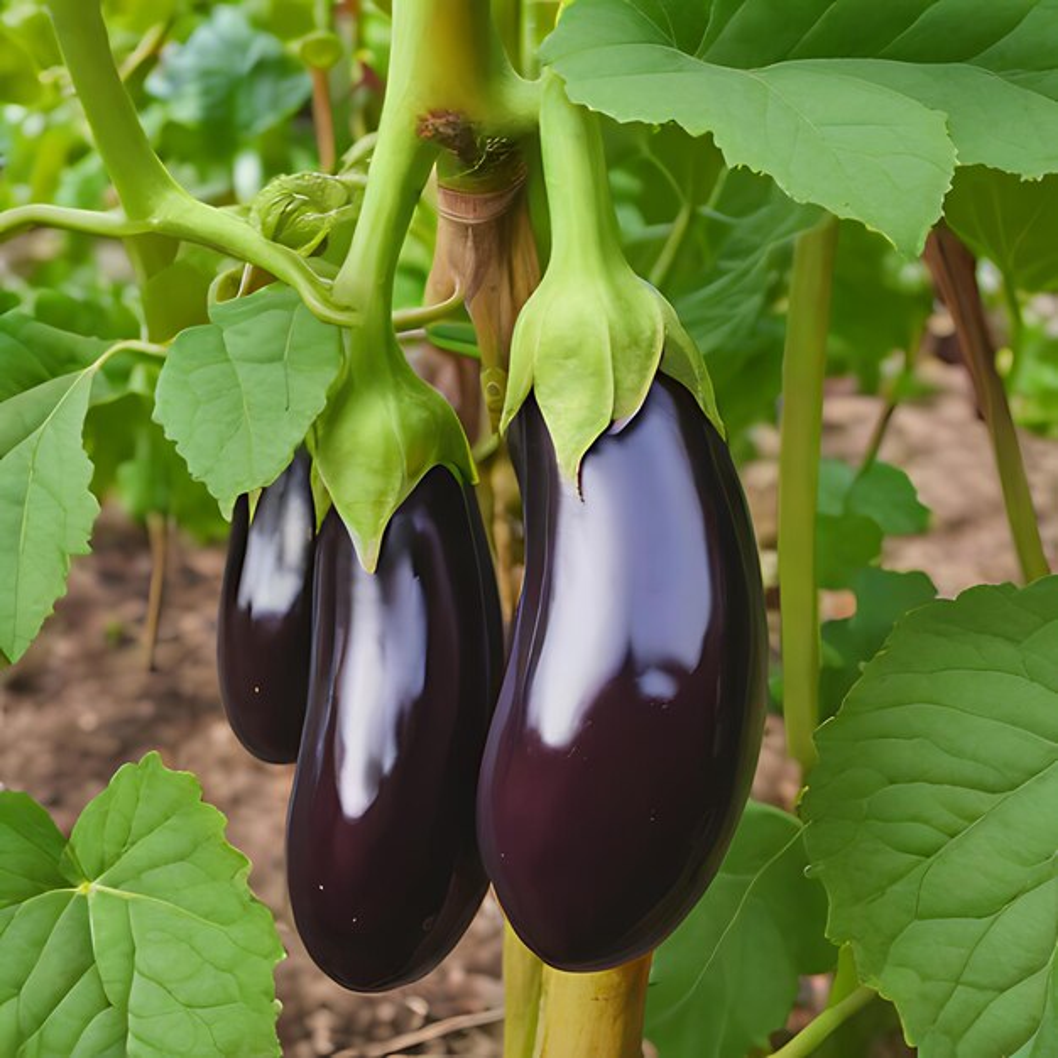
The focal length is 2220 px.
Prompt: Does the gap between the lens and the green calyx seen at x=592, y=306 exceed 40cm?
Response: Yep.

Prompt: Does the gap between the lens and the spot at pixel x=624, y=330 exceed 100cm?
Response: Nope.

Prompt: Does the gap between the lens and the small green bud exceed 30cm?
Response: Yep.

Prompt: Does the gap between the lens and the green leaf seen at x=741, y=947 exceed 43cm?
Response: Yep.

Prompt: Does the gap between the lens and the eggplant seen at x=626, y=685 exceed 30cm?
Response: Yep.

